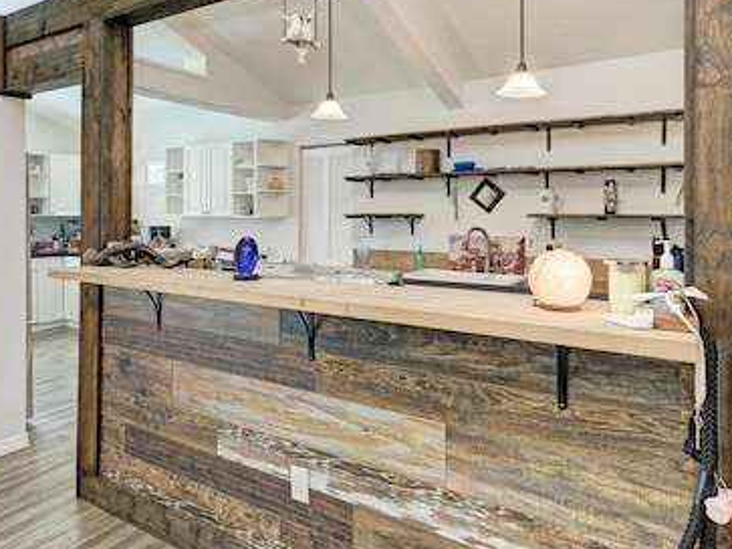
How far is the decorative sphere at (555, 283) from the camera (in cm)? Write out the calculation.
Endpoints: (526, 278), (592, 278)
Real span ≈ 17.7 cm
Apparent span = 592 - 526 = 66 px
Focal length ≈ 590 px
Distance = focal length · real span / apparent span = 590 · 17.7 / 66 = 158.2 cm
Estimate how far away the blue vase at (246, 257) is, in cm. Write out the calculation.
Endpoints: (246, 235), (246, 279)
Real span ≈ 17.3 cm
Apparent span = 279 - 235 = 44 px
Distance = focal length · real span / apparent span = 590 · 17.3 / 44 = 232.0 cm
